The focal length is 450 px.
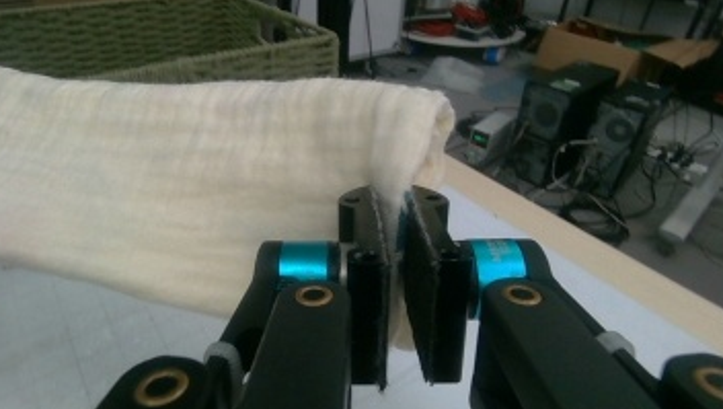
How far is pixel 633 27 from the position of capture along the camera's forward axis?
2782 mm

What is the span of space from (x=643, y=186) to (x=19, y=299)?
1.951m

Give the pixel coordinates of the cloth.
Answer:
(142, 198)

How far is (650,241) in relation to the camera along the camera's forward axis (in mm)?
1462

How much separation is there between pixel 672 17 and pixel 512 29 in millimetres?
855

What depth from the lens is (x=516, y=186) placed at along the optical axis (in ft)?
5.328

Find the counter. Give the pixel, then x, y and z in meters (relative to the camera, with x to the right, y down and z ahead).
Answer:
(629, 280), at (0.211, 0.060, 0.358)

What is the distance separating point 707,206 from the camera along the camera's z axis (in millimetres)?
1629

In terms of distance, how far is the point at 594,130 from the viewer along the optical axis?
5.049 feet

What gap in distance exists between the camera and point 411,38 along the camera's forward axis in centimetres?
272.9

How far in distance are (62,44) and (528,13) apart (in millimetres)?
3188

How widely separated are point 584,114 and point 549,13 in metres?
1.838

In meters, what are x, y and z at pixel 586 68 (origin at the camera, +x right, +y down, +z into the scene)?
(0.827, -0.500, 1.679)

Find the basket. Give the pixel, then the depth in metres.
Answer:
(134,33), 0.540 metres

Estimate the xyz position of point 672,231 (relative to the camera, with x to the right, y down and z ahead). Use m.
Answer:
(0.945, 0.082, 1.389)

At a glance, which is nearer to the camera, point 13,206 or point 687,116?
point 13,206

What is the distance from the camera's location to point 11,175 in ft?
0.539

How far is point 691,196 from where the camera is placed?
5.058ft

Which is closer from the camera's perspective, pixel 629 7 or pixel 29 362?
pixel 29 362

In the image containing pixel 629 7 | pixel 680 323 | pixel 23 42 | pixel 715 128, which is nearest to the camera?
pixel 680 323
